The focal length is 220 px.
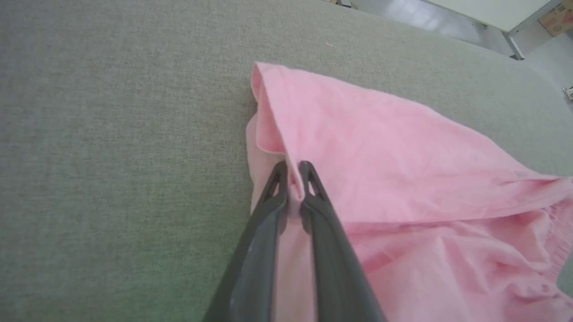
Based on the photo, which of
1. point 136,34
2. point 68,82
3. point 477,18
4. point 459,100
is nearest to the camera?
point 68,82

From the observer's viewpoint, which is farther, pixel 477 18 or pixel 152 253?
pixel 477 18

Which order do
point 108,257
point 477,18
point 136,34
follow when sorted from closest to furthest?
point 108,257, point 136,34, point 477,18

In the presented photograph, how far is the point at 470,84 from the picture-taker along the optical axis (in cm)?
25.6

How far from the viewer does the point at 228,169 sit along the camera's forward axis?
12.6 cm

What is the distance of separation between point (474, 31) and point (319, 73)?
1.505 metres

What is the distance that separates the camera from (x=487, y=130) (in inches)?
8.93

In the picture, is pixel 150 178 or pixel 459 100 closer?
pixel 150 178

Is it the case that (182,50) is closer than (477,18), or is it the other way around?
(182,50)

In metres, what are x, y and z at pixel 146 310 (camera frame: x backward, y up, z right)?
(-0.093, -0.070, -0.062)

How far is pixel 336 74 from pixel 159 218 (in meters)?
0.164

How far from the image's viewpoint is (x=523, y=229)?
168 mm

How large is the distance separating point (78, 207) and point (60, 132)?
0.041m

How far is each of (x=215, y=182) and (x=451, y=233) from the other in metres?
0.158

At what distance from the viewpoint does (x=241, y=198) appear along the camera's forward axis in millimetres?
122

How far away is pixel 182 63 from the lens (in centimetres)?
14.3

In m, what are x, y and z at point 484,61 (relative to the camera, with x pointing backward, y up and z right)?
(-0.302, 0.131, 0.286)

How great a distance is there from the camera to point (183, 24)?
15.8 centimetres

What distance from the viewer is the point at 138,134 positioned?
0.118m

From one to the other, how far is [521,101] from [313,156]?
36.6 centimetres

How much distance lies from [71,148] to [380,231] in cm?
17.5

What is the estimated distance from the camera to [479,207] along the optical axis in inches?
6.18

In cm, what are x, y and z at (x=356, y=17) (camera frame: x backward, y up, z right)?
(-23.8, 14.9, 7.8)
